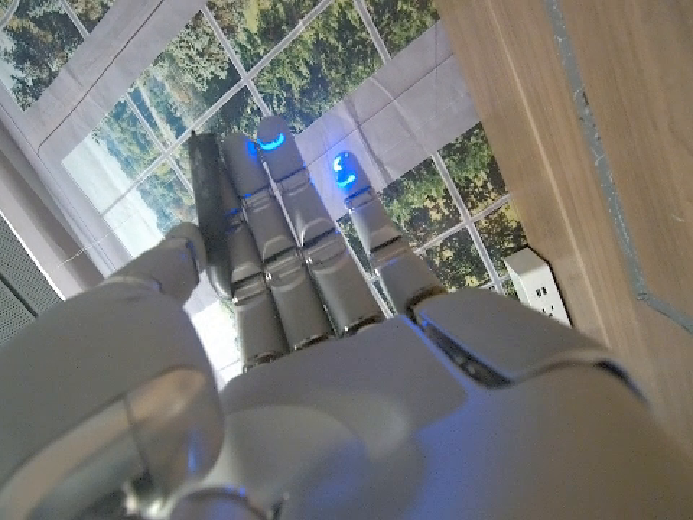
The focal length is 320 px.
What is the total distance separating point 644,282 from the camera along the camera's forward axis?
0.33 m

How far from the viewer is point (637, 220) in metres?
0.30

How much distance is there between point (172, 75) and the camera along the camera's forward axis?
0.53 meters

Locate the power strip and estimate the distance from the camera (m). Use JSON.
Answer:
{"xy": [537, 286], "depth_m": 0.575}

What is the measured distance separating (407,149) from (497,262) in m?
0.25

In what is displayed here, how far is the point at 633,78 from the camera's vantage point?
236 millimetres

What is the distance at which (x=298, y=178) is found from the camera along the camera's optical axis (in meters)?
0.13

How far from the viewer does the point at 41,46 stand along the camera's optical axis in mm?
522

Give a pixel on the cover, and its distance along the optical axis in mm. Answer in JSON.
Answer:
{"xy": [205, 194], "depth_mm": 122}

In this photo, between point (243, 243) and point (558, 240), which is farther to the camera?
point (558, 240)

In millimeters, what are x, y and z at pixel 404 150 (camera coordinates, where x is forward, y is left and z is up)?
(565, -93, 168)

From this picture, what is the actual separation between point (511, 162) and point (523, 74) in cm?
16.4

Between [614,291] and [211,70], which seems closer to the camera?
[614,291]

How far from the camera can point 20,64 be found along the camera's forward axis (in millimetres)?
532

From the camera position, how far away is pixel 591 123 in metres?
0.30

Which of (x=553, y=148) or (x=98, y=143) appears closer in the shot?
(x=553, y=148)

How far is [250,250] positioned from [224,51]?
0.53m

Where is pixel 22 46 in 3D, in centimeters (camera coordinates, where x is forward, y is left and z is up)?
(52.3, 59.1, 35.8)

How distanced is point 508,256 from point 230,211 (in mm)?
600
